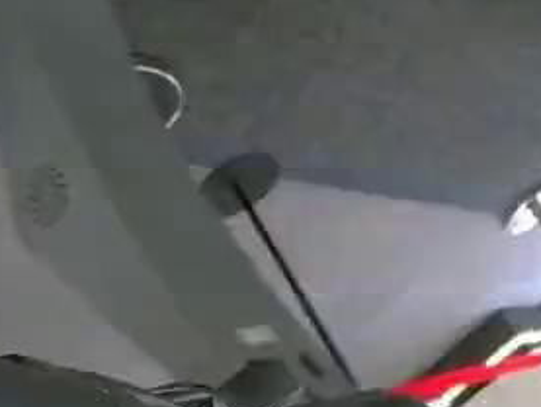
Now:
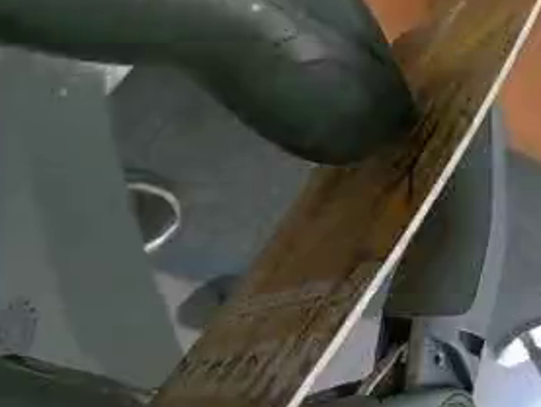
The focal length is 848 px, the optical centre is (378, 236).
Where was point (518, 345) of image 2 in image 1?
[525, 211]
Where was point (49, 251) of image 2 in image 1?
[68, 116]
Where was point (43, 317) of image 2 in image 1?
[75, 188]
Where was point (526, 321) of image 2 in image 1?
[531, 185]
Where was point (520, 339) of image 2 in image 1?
[527, 205]
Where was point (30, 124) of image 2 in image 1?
out of view
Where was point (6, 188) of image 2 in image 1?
[15, 63]
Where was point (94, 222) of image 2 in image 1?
[106, 87]
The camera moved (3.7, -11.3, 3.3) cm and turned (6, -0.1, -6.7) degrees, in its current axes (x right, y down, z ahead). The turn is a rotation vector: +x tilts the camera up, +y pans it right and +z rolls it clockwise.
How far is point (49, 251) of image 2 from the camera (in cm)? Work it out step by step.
Match in image 1: (68, 116)
Lens distortion: small
With the camera's turn undone = (68, 116) rotated by (-6, 0.1, 6.7) degrees = (84, 171)
Parallax in y = 171 - 251 = -80 px
Pixels from centre = 171 - 236 = -65 px
Depth = (focal length * move down - pixels from centre * move ahead) / parallax = (848 * (-11.3) - (-65) * 3.3) / (-80) = (-9582.4 - (-214.5)) / (-80) = -9367.9 / (-80) = 117.1 cm
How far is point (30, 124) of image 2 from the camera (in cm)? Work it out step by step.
Match in image 1: out of view, so can't triangulate
Depth by eye: about 127.7 cm
